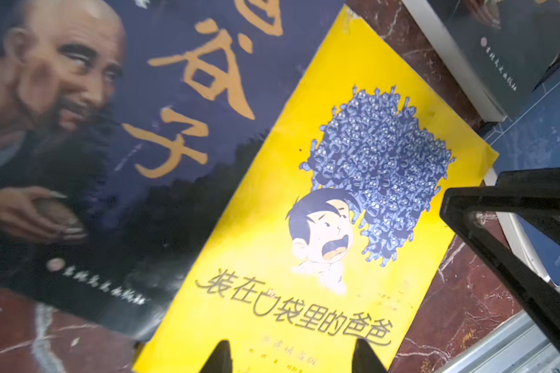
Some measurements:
Vertical direction in the photo, the yellow cartoon book @ (304, 242) to the dark blue portrait book @ (75, 81): up.
Left/right direction to push the yellow cartoon book @ (304, 242) to the dark blue portrait book @ (75, 81): left.
